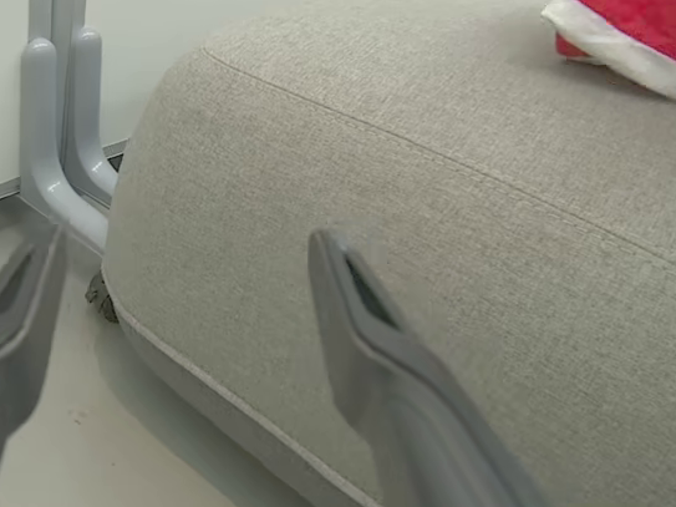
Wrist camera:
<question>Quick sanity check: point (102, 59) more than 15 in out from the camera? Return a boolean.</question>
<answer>True</answer>
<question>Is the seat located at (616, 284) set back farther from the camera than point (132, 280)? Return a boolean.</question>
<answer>False</answer>
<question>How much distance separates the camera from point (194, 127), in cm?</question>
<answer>38.3 cm</answer>
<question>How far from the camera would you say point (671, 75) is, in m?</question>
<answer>0.392 m</answer>
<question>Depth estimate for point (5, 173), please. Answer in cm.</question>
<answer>59.5 cm</answer>
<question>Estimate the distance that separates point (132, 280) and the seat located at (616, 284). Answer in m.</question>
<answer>0.304 m</answer>
